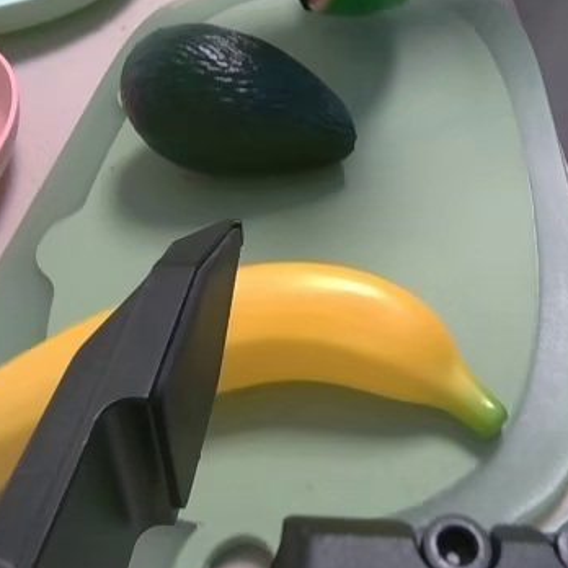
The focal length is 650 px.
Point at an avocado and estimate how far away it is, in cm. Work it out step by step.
Position in the image: (213, 97)
Endpoints: (120, 76), (355, 135)
Size in the image = √((355 - 120)² + (135 - 76)²) = 242 px
Real size ≈ 9.4 cm
Depth = focal length · real size / size in the image = 650 · 9.4 / 242 = 25.2 cm
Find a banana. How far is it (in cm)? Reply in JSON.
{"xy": [307, 320], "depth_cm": 18.7}
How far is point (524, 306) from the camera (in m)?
0.221
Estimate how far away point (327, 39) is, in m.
0.347
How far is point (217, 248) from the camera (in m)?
0.109
